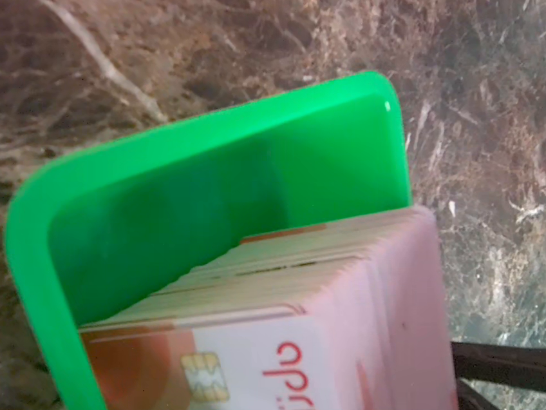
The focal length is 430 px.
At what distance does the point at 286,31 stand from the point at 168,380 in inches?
4.30

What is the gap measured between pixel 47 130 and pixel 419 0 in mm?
168

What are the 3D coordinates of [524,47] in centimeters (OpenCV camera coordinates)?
(14.8, -8.6, 28.0)

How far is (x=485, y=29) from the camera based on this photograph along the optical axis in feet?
0.806

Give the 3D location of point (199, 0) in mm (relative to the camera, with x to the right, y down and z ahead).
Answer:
(-21, -53, 125)

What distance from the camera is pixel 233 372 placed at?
82 millimetres

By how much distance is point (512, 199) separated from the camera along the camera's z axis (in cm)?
27.3

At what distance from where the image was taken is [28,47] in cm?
9.5

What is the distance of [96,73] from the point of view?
0.105 metres

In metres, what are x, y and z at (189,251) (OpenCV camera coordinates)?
(-0.024, 0.012, 0.120)

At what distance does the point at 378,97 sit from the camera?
0.381 feet

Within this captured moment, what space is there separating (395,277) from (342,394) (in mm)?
29

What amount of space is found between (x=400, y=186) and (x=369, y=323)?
44 millimetres

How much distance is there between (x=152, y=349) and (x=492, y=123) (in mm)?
232

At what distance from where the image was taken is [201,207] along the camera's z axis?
123mm

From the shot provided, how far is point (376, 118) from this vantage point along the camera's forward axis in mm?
119

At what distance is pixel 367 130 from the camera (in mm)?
121

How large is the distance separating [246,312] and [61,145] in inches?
2.27
